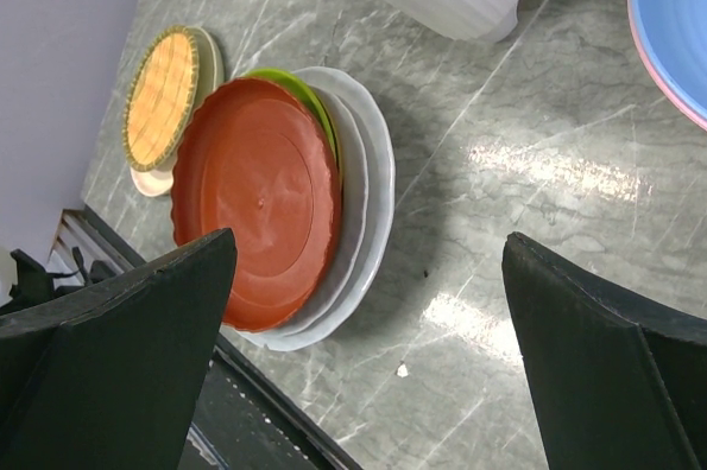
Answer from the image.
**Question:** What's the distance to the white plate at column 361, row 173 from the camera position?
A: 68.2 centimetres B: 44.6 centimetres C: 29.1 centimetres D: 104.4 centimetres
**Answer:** C

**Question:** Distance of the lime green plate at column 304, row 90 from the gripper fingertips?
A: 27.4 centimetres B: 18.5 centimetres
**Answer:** B

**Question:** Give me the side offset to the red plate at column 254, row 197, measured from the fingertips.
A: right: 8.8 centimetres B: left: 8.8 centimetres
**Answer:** B

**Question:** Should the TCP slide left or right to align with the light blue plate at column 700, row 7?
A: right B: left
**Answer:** A

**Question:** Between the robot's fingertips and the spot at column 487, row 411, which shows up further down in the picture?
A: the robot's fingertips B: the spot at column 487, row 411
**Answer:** B

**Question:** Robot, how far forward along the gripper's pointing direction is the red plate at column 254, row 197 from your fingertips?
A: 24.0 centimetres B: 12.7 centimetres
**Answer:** B

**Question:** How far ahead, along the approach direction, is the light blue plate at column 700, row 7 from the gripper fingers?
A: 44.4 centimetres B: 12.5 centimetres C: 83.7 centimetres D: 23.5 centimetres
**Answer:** B

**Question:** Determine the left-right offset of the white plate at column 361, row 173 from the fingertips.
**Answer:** Left: 0.8 centimetres

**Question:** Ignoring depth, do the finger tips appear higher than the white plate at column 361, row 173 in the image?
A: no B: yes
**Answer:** A

